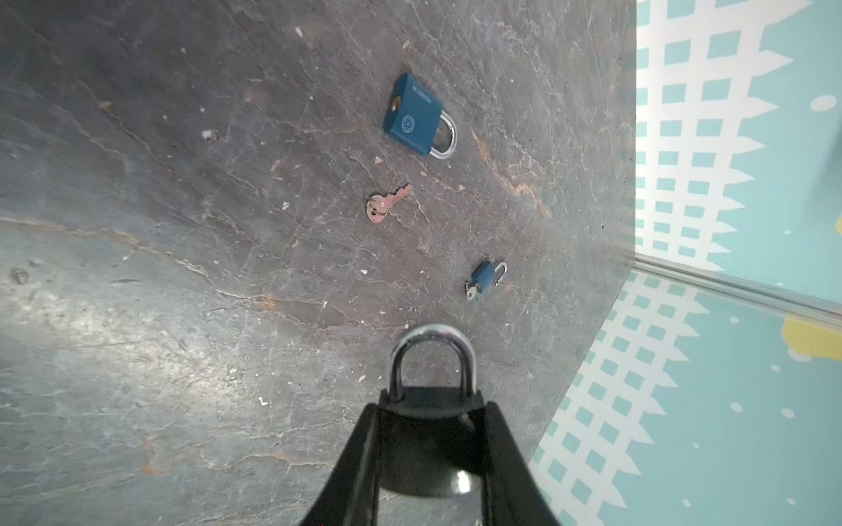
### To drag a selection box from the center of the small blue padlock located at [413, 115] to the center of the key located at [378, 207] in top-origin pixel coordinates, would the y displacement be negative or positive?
positive

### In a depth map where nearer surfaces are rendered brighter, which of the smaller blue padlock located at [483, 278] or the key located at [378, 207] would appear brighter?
the key

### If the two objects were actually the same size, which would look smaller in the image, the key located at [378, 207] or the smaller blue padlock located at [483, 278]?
the smaller blue padlock

